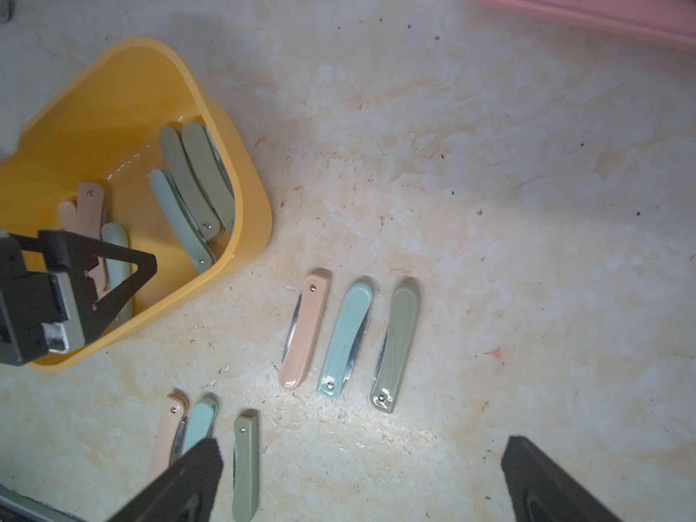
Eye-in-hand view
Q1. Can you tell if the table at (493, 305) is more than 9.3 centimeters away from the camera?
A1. Yep

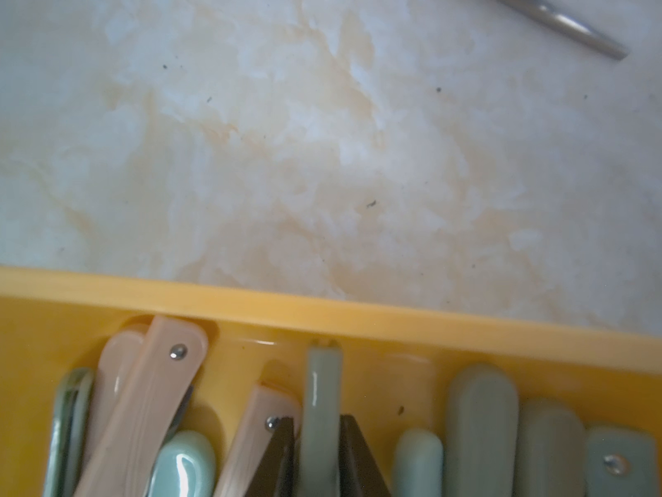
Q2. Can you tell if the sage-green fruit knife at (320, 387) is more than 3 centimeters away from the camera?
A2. Yep

